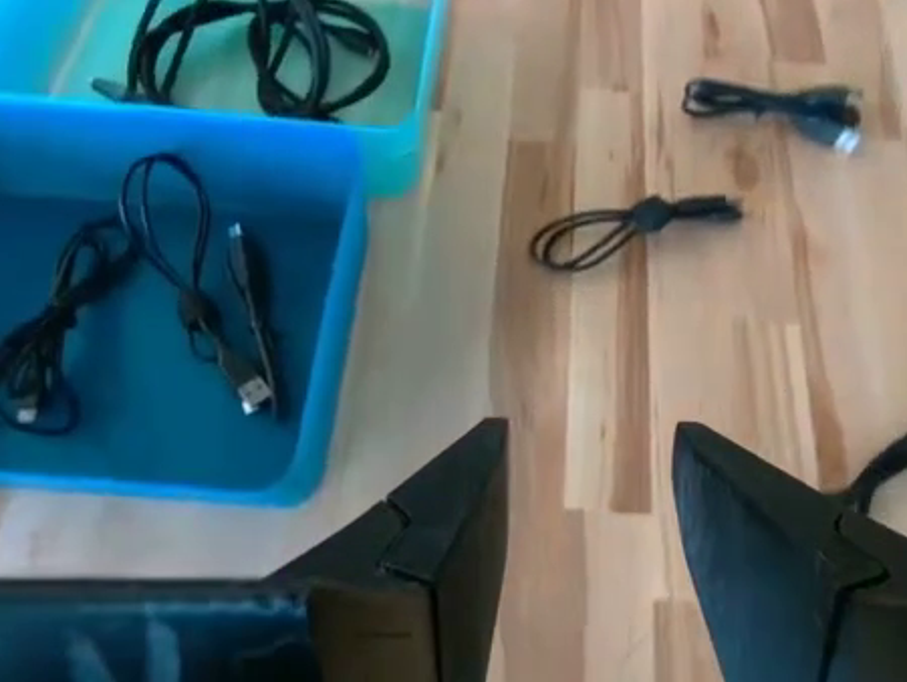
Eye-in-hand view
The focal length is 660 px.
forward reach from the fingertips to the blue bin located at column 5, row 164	27.2 cm.
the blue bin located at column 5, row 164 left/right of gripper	Left.
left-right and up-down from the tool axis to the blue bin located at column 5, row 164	30.4 cm left, then 3.0 cm up.
